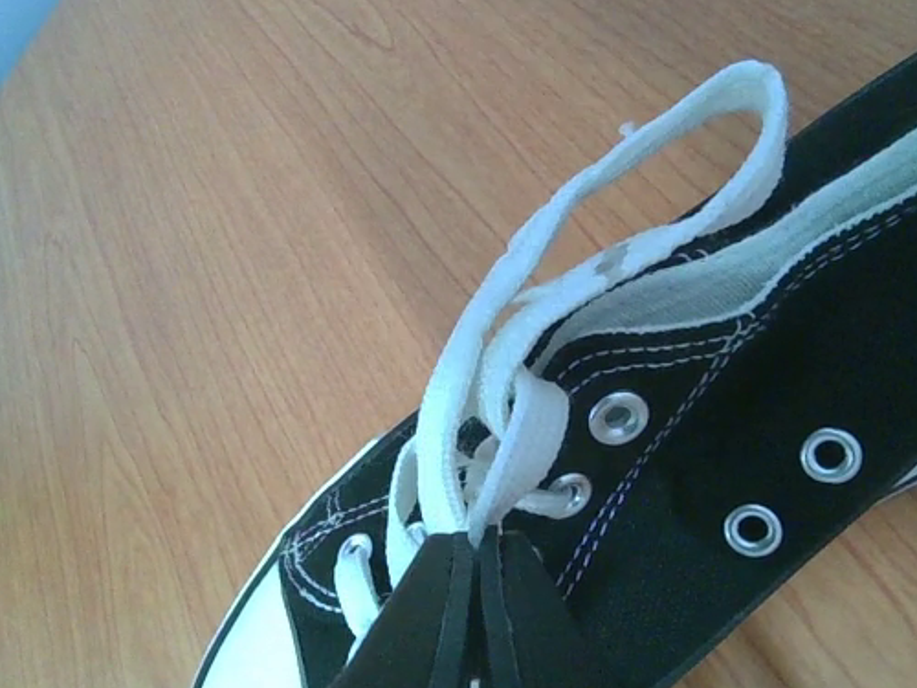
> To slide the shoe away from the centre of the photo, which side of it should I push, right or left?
left
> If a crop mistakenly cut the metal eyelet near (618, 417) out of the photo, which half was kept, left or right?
left
